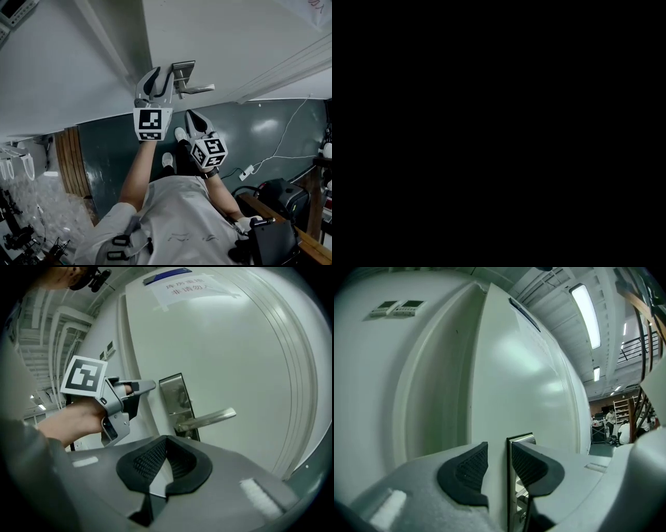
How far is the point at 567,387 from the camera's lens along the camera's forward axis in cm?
58.5

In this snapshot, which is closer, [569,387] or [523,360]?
[523,360]

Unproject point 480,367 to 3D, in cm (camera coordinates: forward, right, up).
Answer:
(11.5, -2.7, 4.6)

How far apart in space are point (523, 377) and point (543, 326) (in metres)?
0.981

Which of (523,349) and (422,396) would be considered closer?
(422,396)

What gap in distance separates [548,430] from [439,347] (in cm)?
33.2

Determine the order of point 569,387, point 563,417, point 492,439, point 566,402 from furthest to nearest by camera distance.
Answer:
point 569,387 > point 566,402 > point 563,417 > point 492,439

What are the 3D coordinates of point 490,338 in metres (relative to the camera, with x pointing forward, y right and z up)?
(0.141, -0.017, 0.116)

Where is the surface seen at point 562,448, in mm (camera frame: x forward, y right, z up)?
(306, 284, -220)

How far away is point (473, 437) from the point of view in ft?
0.295

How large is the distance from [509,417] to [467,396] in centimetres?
6.9

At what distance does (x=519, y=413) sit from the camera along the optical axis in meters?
0.146

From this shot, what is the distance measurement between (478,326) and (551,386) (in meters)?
0.303

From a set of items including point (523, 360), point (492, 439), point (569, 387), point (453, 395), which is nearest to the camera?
point (492, 439)

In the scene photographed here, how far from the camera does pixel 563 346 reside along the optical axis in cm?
138.7

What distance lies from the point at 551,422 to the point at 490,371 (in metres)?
0.239

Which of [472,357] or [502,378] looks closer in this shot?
[472,357]

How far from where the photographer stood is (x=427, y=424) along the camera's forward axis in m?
0.110

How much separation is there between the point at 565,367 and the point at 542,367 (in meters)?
0.722

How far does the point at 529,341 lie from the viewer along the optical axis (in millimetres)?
265

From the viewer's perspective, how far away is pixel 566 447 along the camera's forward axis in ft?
1.187

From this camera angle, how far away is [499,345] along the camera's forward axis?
0.151 meters

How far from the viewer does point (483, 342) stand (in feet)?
0.419
